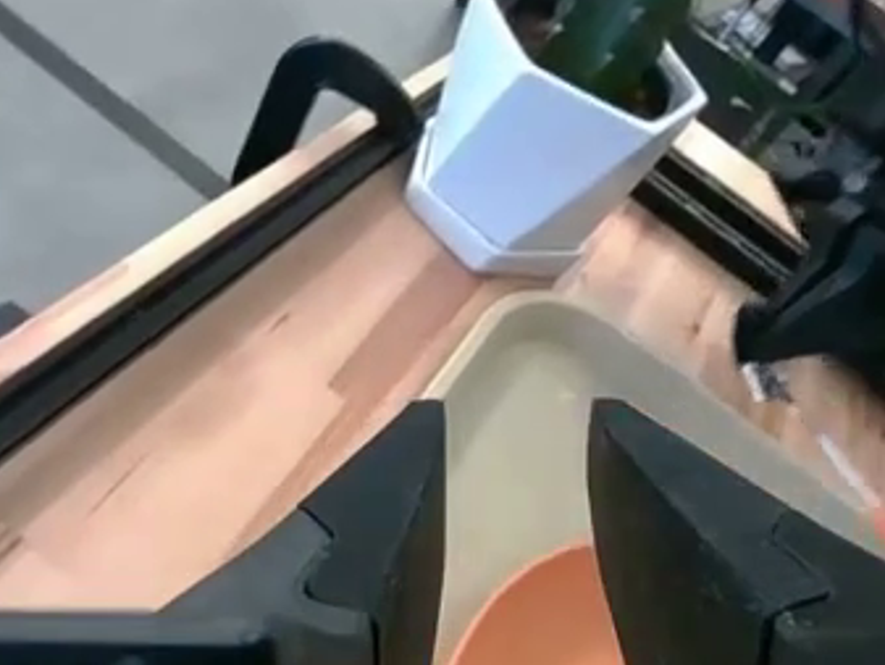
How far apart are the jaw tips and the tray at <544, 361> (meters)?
0.391
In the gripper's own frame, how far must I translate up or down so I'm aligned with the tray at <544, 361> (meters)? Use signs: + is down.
0.151
